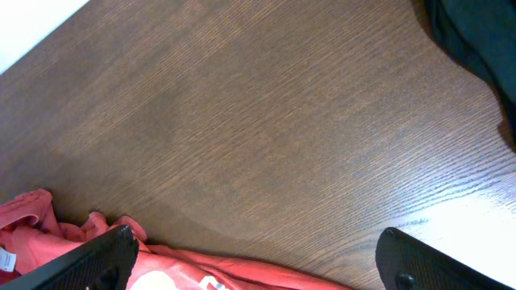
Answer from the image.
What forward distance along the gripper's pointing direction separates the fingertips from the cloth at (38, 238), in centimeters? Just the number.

14.3

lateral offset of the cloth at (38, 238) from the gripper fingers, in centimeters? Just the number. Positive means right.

-24.0

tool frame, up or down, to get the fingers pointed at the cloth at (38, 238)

down

